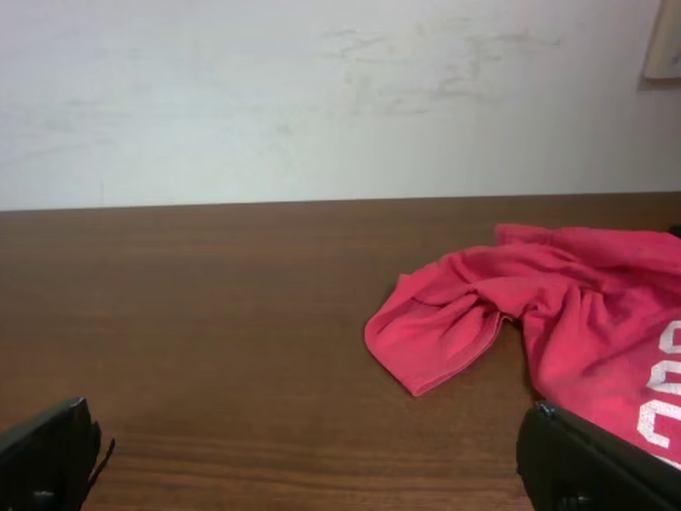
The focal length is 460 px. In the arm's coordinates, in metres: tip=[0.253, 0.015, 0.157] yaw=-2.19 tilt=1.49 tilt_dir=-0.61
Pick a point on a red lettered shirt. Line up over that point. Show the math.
Red lettered shirt: pixel (637, 304)
Where the gripper would land: below the picture
Offset right in the picture ~ 0.229 m
Offset up in the picture ~ 0.206 m
Picture right, in the arm's axes = (cos(yaw), sin(yaw)) = (cos(-2.19), sin(-2.19)) = (-0.580, -0.814)
Picture up, in the arm's axes = (-sin(yaw), cos(yaw)) = (0.814, -0.580)
Move = offset right * picture right + offset up * picture up = 0.229 * (-0.580, -0.814) + 0.206 * (0.814, -0.580) = (0.035, -0.306) m
Goal = tip + move = (0.253, 0.015) + (0.035, -0.306) = (0.288, -0.291) m
Length of the move = sqrt(0.035**2 + (-0.306)**2) = 0.308 m
Lined up to begin with (within 0.02 m)? 0.308 >= 0.02, so no
